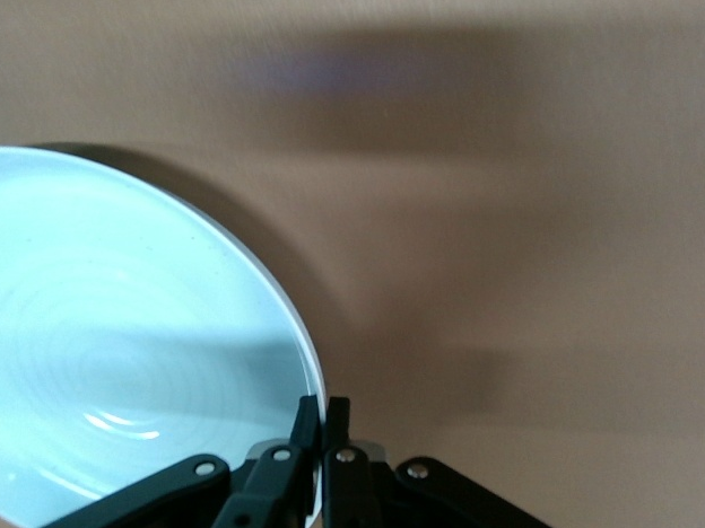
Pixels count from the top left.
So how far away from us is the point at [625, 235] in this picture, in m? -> 0.129 metres
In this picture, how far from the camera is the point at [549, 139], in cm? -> 12.1 centimetres
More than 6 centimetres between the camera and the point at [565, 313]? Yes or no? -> yes
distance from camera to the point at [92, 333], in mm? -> 172 millimetres
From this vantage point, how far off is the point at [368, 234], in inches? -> 5.5 inches
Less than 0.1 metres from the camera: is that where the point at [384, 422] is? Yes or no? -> no
